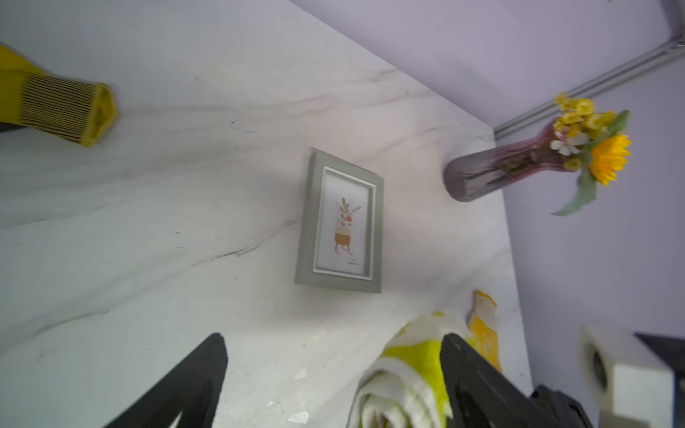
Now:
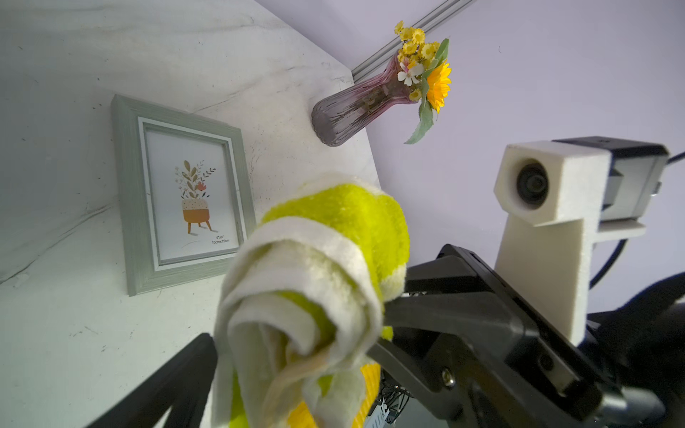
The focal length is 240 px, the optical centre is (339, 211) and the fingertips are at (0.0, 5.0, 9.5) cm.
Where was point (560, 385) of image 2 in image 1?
out of view
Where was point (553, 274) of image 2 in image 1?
out of view
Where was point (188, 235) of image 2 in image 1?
[335, 253]
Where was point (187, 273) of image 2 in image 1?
[329, 280]
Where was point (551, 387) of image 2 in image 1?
out of view
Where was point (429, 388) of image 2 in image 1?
out of view
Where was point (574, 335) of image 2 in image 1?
out of view
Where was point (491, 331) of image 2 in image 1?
out of view
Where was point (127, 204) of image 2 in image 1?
[306, 222]
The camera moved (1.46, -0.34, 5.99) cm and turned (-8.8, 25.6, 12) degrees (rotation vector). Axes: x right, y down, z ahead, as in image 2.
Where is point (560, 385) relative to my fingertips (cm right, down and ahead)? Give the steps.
Same point in image 1: out of view, so can't triangulate
Depth by eye ≈ 10.7 cm
Right of the camera ≈ 9.9 cm
Down from the camera ≈ 7.3 cm
Offset = (right, down, depth) − fingertips = (9.9, 7.3, 10.7) − (0.0, 5.0, 9.5) = (9.9, 2.3, 1.2) cm
Between the fingers? no
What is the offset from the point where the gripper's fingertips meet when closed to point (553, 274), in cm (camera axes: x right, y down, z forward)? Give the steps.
Same point in image 1: out of view, so can't triangulate
Depth by eye ≈ 11.9 cm
Right of the camera ≈ 10.7 cm
Down from the camera ≈ 2.9 cm
Offset = (right, down, depth) − fingertips = (10.7, 2.9, 11.9) − (0.0, 5.0, 9.5) = (10.7, -2.1, 2.4) cm
Between the fingers? no
